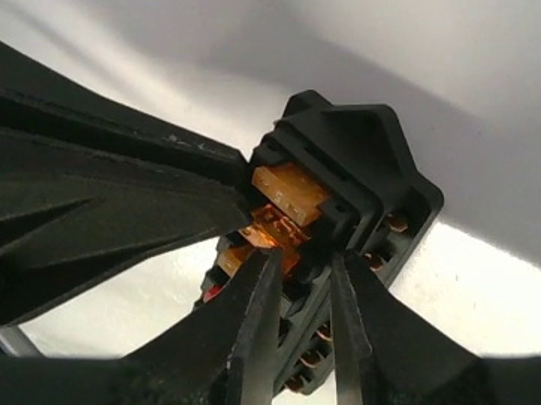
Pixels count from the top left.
Operator: Point (280, 66) closer than point (26, 114)?
Robot: nope
Operator: Point (145, 359) is how far from the camera? Answer in a sentence.
Robot: The camera is separated from point (145, 359) by 0.080 meters.
Operator: Who's farther from the camera here, point (59, 39) or point (301, 41)? Answer in a sentence.
Robot: Comparing point (59, 39) with point (301, 41), the object at greater depth is point (59, 39).
Operator: the depth at point (223, 41)? Answer in a sentence.
Robot: Relative to the camera, point (223, 41) sits at a depth of 0.191 meters.
Operator: How far away from the viewer does point (271, 70) sit? Answer in a sentence.
Robot: Seen from the camera, point (271, 70) lies at a depth of 0.181 meters.
